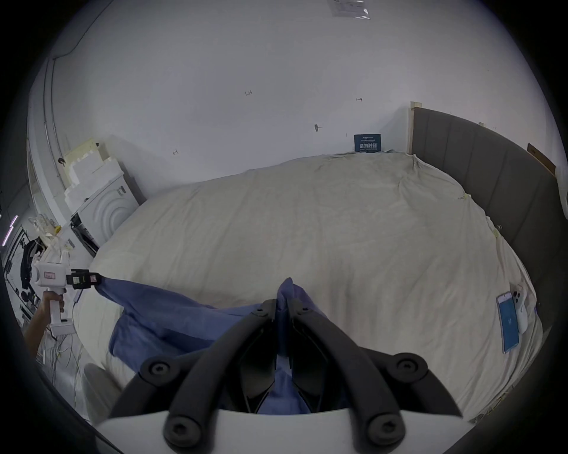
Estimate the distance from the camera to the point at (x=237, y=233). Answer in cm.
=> Roughly 51.8 cm from the viewpoint.
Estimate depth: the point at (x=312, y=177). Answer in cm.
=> I'd estimate 71.1 cm.
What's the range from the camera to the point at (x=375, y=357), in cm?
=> 5.0 cm, roughly.
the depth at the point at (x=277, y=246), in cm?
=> The camera is 44.1 cm from the point at (x=277, y=246).
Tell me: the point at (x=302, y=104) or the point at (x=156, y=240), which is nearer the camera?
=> The point at (x=156, y=240), it seems.
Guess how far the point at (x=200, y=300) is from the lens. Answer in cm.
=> It's about 35.3 cm away.
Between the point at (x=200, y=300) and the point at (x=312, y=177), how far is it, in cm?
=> Estimated: 62.9 cm.
